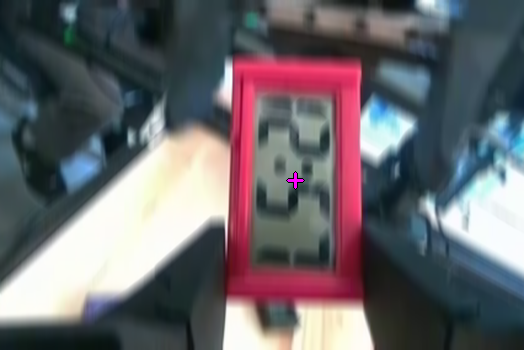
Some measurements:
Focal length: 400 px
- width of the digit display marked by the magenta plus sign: 0.02 meters
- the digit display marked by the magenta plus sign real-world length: 0.05 meters
